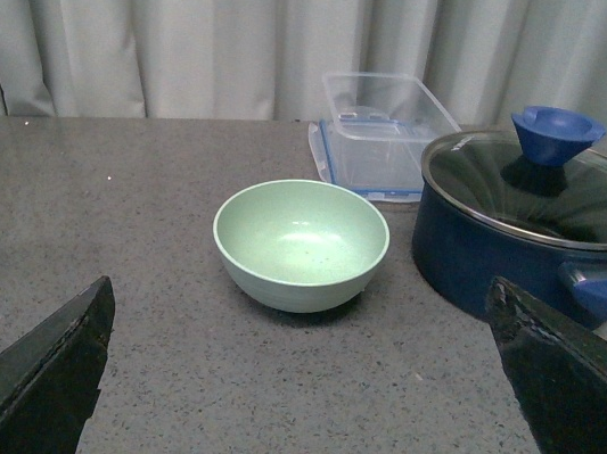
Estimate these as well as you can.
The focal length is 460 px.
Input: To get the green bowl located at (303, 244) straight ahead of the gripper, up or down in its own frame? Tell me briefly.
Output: It's down in the gripper's frame.
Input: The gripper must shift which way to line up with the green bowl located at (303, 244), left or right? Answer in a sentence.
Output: Horizontally, the green bowl located at (303, 244) is offset from the gripper to the right.
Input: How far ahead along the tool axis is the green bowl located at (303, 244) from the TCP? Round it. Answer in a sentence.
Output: The along-axis distance from the fingertips to the green bowl located at (303, 244) works out to 26 cm.
